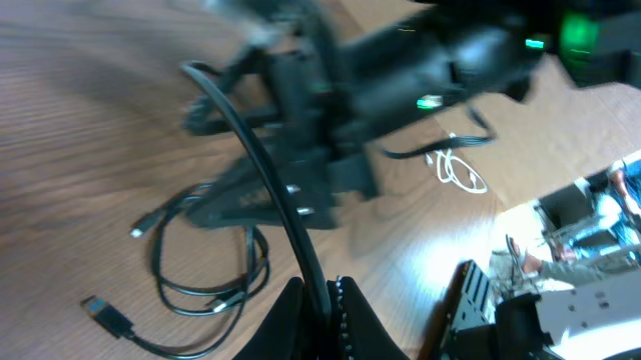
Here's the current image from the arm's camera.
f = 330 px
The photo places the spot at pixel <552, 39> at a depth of sixteen centimetres.
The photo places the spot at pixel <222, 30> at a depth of fifty-four centimetres.
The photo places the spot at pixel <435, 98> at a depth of seventeen centimetres.
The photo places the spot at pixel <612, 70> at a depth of fourteen centimetres.
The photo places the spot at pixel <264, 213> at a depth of seventeen centimetres.
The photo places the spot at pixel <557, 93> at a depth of seventy-three centimetres.
